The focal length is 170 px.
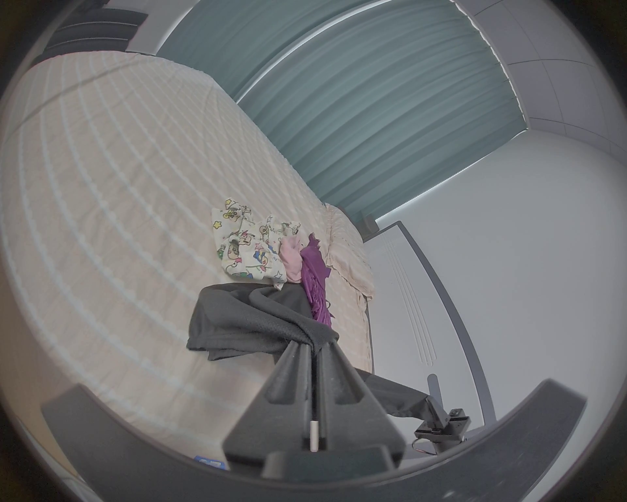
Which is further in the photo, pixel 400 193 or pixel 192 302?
pixel 400 193

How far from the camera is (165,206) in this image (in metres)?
0.306

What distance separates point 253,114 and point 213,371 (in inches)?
72.78

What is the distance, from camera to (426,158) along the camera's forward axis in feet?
4.249

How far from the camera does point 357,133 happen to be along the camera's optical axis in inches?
50.31

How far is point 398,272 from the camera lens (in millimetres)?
975

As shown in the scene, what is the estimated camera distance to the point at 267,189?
731 millimetres

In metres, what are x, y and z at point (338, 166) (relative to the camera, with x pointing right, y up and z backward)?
(0.236, 0.785, -1.480)

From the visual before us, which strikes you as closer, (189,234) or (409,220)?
(189,234)

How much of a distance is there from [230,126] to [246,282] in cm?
85.2

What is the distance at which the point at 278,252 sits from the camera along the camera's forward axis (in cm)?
47.0

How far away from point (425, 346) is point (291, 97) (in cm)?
195.3

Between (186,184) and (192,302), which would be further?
(186,184)

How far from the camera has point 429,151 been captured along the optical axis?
124.8 centimetres

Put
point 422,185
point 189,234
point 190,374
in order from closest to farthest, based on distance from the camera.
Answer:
point 190,374
point 189,234
point 422,185

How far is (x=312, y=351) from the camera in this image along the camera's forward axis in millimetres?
80

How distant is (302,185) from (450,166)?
4.855 ft

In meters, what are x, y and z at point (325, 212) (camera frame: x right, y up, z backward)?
(0.092, 0.282, -1.236)

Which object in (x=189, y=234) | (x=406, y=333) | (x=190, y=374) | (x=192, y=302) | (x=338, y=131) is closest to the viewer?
(x=190, y=374)

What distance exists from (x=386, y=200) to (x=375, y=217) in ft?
0.721

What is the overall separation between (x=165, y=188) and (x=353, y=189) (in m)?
1.555

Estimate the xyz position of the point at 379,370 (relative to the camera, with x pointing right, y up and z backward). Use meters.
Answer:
(0.294, -0.526, -0.623)

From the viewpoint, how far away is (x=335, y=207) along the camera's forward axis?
4.369ft
